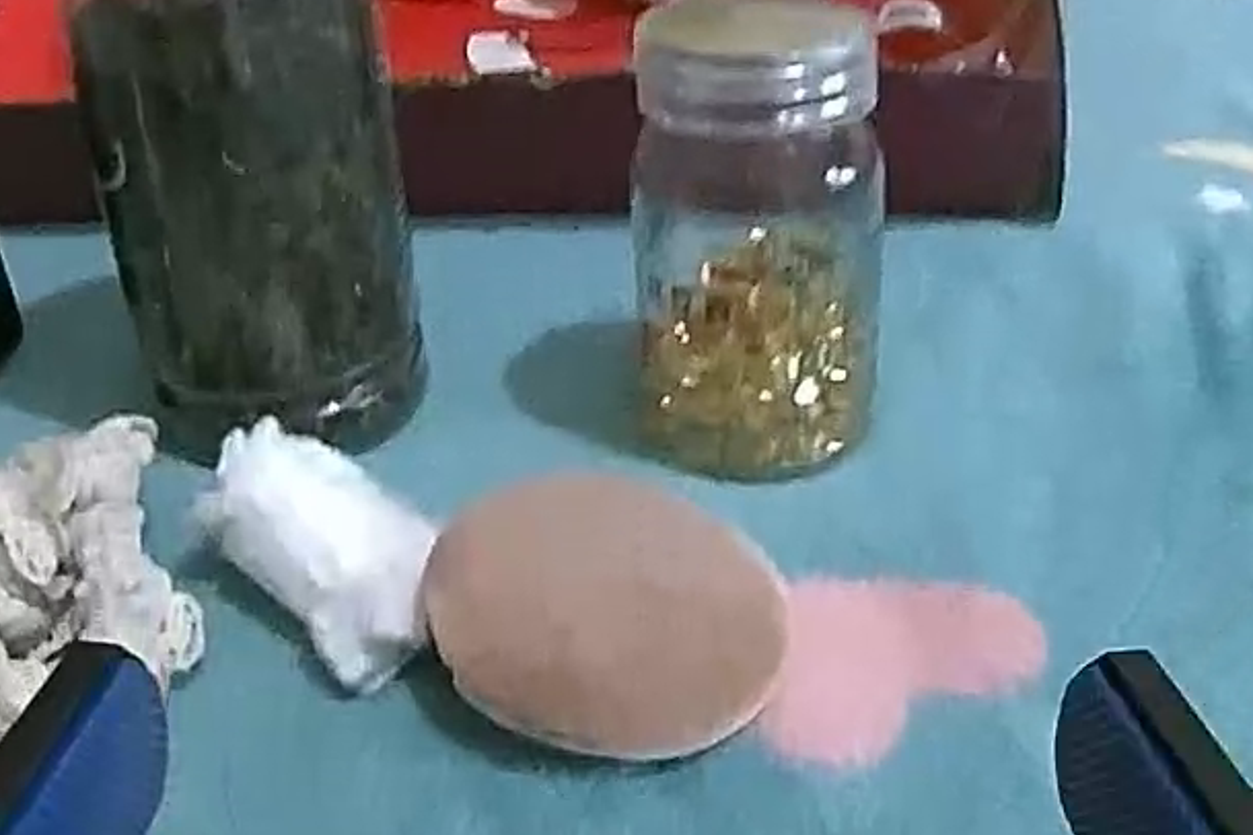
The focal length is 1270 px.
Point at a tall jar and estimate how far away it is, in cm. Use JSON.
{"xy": [245, 81], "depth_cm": 20.0}
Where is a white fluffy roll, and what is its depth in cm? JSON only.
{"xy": [317, 554], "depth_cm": 19.1}
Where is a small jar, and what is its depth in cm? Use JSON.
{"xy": [760, 245], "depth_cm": 20.6}
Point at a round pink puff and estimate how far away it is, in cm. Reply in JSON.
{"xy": [610, 585], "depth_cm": 18.2}
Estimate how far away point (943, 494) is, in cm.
21.8
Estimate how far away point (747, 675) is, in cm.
17.3
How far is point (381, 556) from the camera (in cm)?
19.1
